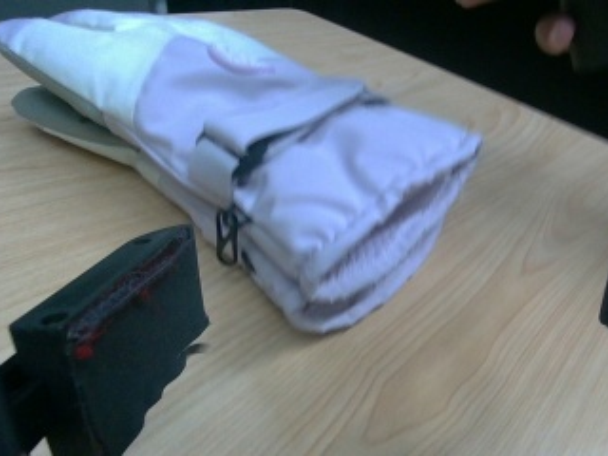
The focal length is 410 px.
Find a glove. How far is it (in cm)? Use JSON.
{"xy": [314, 175], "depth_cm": 15.0}
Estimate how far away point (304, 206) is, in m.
0.142
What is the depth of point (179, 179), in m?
0.169
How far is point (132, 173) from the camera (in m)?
0.228
